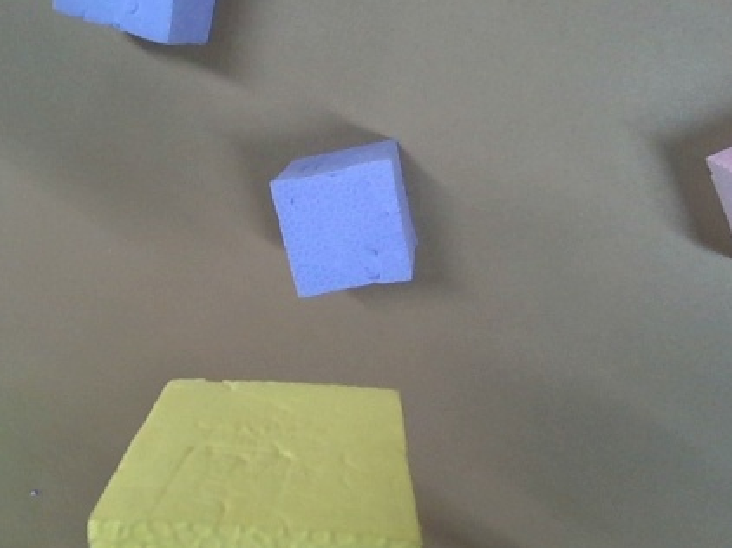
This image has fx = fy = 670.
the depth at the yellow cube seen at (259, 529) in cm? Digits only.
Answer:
10.9
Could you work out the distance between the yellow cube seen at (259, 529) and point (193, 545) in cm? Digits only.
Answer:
1.2
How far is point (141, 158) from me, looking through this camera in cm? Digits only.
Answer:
38.6
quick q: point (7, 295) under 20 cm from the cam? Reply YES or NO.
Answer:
NO.
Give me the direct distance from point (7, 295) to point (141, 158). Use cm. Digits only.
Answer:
14.1
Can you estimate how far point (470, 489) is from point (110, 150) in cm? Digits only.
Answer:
31.0
